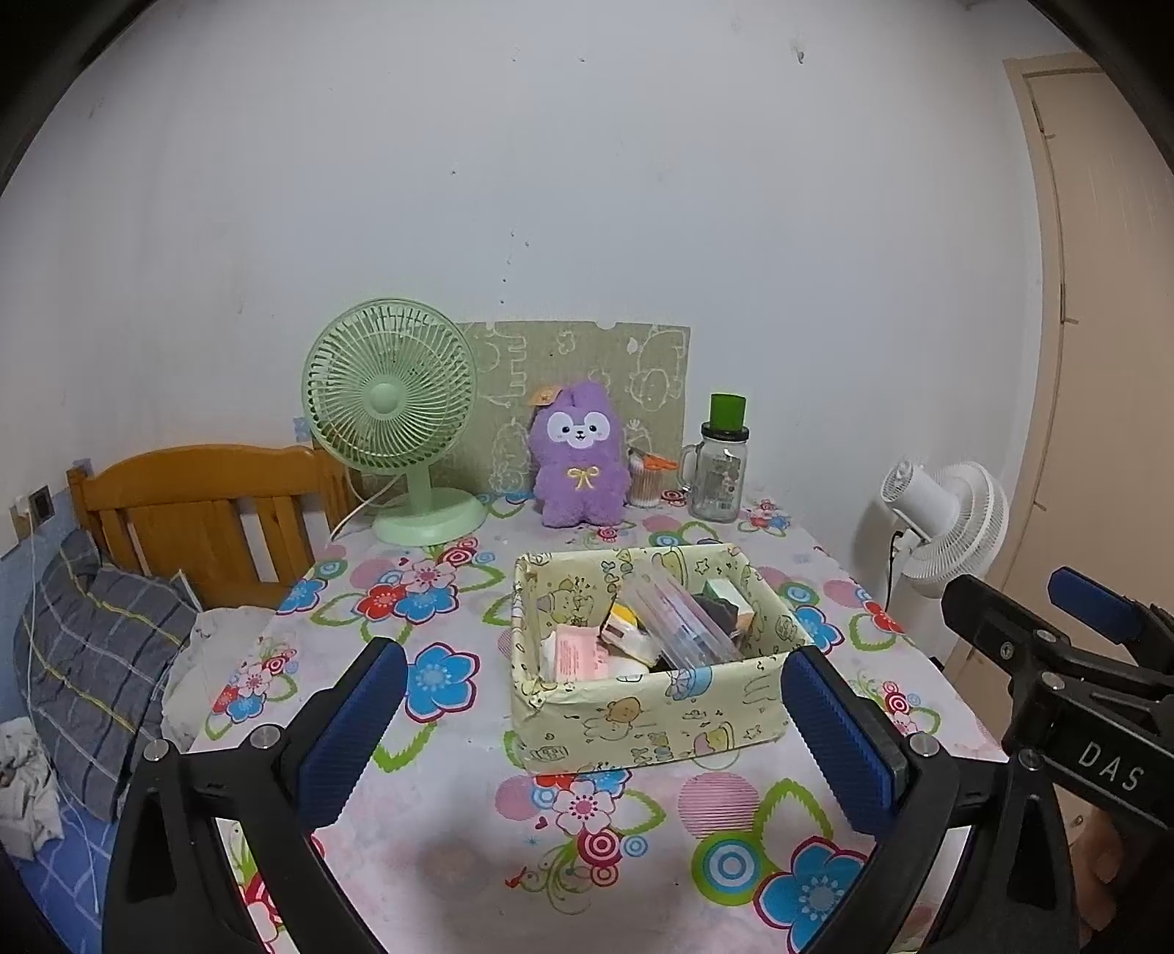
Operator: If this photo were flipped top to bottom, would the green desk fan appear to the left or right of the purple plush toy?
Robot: Left.
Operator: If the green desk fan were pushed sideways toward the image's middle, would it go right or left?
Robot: Right.
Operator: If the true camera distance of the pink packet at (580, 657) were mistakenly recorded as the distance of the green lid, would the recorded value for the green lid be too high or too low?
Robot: Too low.
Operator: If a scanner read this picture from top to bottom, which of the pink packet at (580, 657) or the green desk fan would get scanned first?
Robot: The green desk fan.
